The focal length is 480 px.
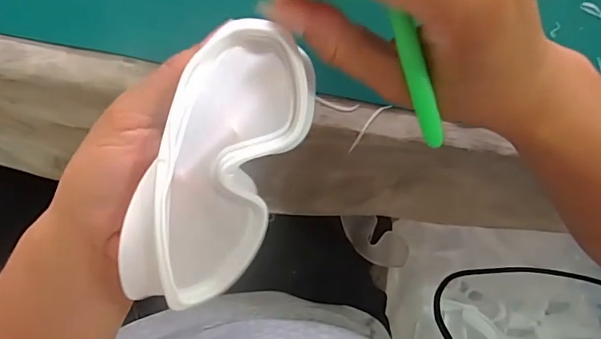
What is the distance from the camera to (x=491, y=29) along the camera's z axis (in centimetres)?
16.0

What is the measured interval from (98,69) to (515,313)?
73.4 cm

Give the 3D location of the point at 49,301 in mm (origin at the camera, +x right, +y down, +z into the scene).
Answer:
(-120, 63, 229)

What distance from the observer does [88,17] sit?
29.5 centimetres

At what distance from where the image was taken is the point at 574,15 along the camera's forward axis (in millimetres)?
314

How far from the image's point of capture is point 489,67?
0.17m

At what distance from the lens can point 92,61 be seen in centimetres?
28.9

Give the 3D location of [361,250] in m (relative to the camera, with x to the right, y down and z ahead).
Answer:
(0.076, 0.100, 0.593)

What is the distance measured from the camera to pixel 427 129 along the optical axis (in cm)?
19.5

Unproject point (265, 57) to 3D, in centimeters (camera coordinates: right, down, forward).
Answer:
(-1.5, -4.7, 20.2)

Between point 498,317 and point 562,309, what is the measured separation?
0.489 ft

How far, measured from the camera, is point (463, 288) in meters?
0.75

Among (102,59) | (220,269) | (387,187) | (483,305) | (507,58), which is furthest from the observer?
(483,305)

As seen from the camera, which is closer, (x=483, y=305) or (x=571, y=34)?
(x=571, y=34)

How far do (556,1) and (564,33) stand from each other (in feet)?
0.07

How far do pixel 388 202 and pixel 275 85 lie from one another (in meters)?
0.28

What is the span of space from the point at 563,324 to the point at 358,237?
1.442ft

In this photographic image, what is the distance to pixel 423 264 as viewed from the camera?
1.938 ft

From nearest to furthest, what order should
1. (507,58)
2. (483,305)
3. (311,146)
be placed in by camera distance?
(507,58) < (311,146) < (483,305)

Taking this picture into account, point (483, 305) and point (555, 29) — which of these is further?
point (483, 305)

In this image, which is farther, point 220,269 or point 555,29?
point 555,29

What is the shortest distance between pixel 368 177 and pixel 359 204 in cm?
3.2

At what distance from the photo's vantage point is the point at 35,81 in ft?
0.97
